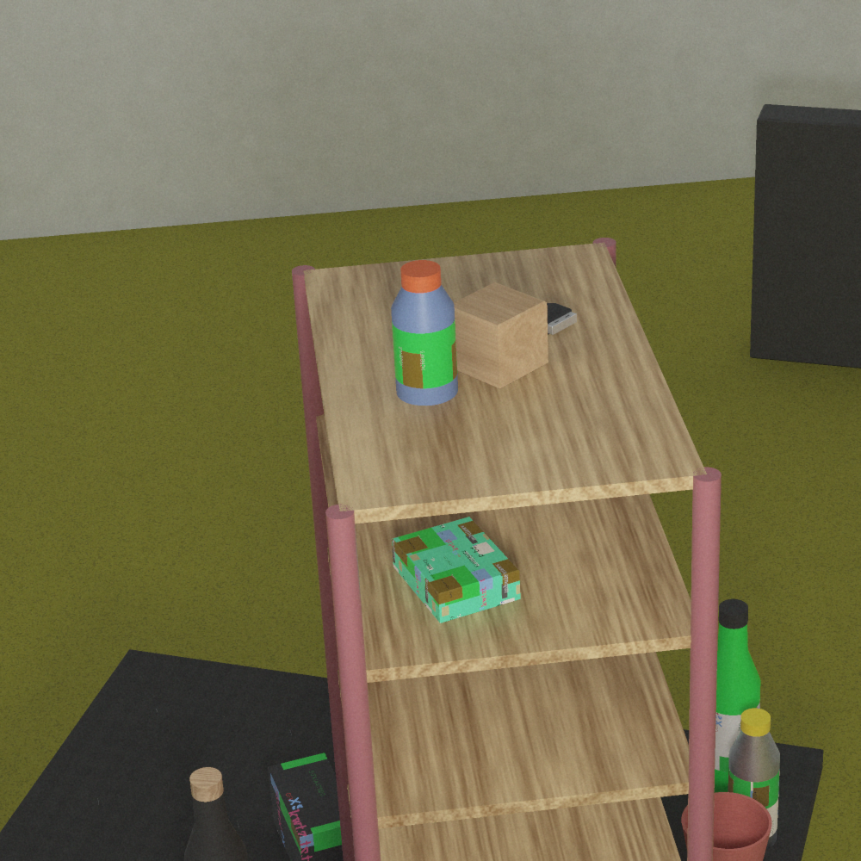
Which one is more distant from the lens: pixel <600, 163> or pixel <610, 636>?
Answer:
I'd go with pixel <600, 163>.
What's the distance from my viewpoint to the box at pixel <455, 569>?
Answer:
Its depth is about 1.67 m.
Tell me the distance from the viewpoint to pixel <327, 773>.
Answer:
I'd estimate 2.29 m.
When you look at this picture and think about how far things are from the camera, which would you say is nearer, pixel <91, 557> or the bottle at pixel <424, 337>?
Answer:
the bottle at pixel <424, 337>
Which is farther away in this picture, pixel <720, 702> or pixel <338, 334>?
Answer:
That's pixel <720, 702>.
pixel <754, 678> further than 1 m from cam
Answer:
Yes
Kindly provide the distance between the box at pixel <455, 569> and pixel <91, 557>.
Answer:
Somewhere around 2.41 m.
